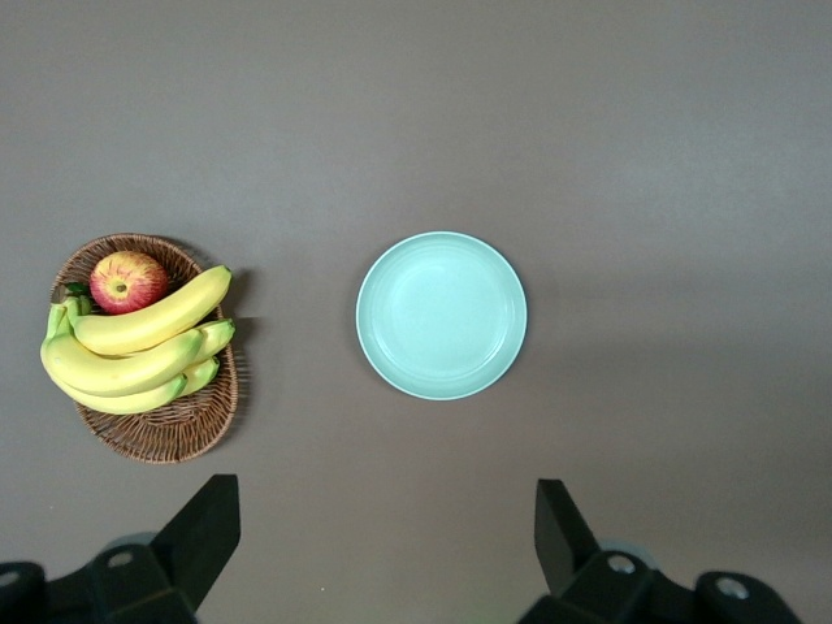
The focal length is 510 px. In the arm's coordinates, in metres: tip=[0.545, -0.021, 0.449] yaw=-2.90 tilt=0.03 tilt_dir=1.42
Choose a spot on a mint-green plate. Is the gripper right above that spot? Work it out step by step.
Mint-green plate: at (440, 311)
Going straight down, the gripper lands at: (416, 325)
Gap right in the image: about 0.028 m
Gap up in the image: about 0.016 m
Image right, in the arm's axes = (cos(yaw), sin(yaw)) = (cos(-2.90), sin(-2.90)) = (-0.971, -0.239)
Image up, in the arm's axes = (-sin(yaw), cos(yaw)) = (0.239, -0.971)
Move = gap right * image right + gap up * image up = 0.028 * (-0.971, -0.239) + 0.016 * (0.239, -0.971) = (-0.023, -0.022) m
Goal = tip + move = (0.545, -0.021) + (-0.023, -0.022) = (0.522, -0.043) m
Length of the move = sqrt((-0.023)^2 + (-0.022)^2) = 0.032 m
Lined up (within 0.02 m)? 0.032 >= 0.02, so no
